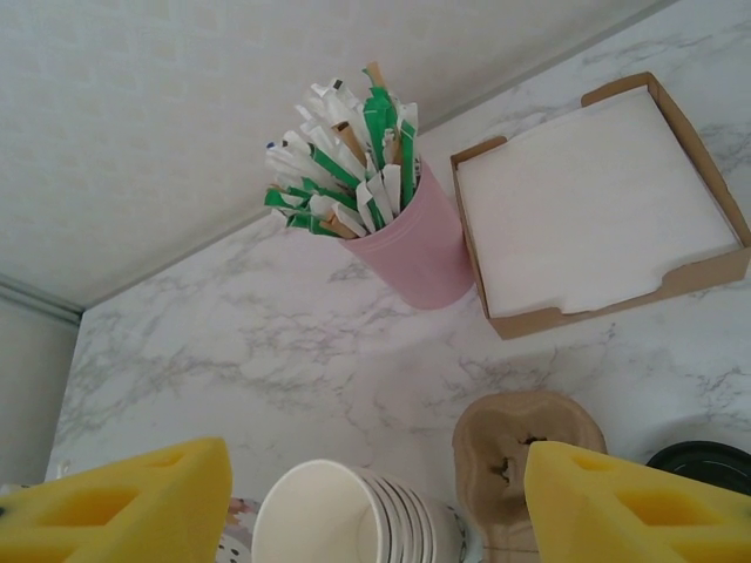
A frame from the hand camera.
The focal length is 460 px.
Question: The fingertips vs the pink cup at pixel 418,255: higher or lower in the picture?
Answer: In the picture, the fingertips appear lower than the pink cup at pixel 418,255.

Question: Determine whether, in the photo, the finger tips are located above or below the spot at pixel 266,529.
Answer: The finger tips appear above the spot at pixel 266,529 in the photo.

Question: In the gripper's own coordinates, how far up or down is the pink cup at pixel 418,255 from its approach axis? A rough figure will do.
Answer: The gripper should go 9cm down.

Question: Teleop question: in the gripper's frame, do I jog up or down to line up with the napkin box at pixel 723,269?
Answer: Move down.

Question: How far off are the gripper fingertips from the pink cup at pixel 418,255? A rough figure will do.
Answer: Close to 34cm.

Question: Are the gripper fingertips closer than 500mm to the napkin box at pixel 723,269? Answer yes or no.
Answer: yes

